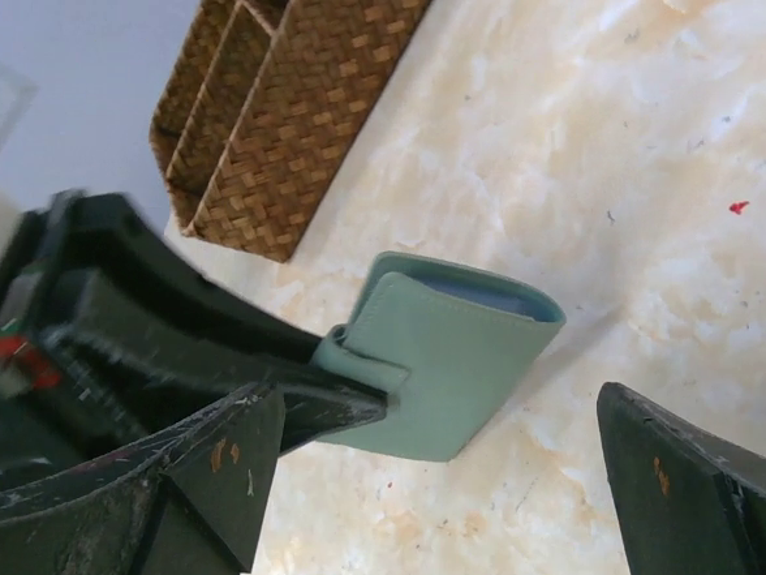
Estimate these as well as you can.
How far must the arm move sideways so the gripper is aligned with the wicker tray near 283,65 (centimeters)? A rough figure will do.
Answer: left 10
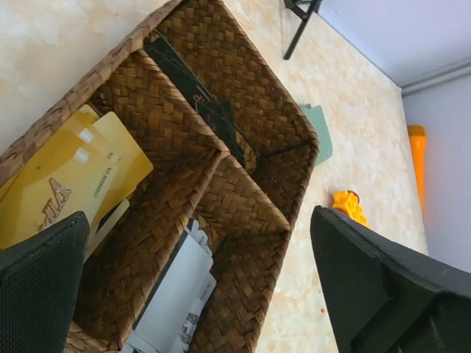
How far must the arm move sideways so the gripper is aligned with the wicker tray near 243,201 (centimeters)? A rough figure will do.
Answer: right 3
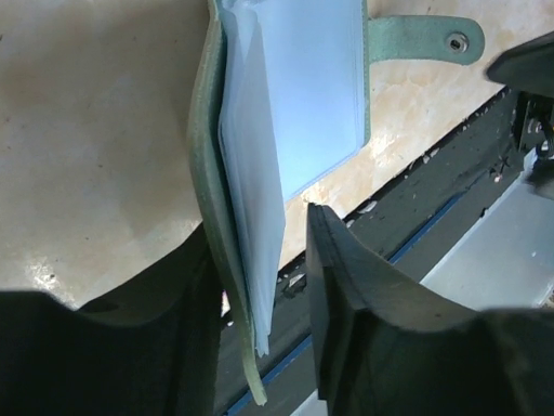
How far must the arm move sideways so the gripper is aligned with the grey-green folding card holder near 429,37 (centimeters)? A rough figure will do.
Answer: right 7
